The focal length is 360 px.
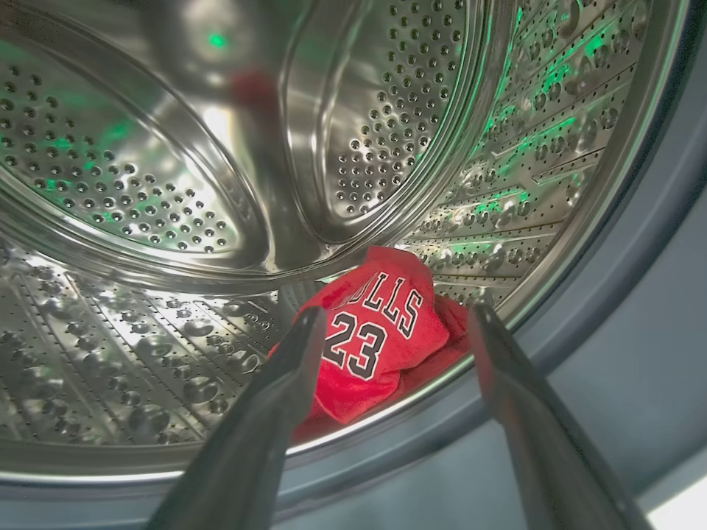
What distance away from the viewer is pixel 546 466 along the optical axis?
0.054 meters

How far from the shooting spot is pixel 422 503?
0.138m

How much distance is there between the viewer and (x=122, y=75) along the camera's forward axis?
304mm

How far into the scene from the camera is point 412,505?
0.141m

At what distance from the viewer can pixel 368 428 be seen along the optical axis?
16.8 cm

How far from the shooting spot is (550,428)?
57mm

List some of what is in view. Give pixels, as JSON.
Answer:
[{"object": "red jersey", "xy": [374, 331]}]

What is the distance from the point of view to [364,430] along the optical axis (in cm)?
16.9

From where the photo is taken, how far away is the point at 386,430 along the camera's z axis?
16.5 centimetres

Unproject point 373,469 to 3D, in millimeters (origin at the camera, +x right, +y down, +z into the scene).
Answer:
(9, 95, 161)

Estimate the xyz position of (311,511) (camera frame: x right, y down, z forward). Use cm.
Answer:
(-2.1, 12.0, 17.0)
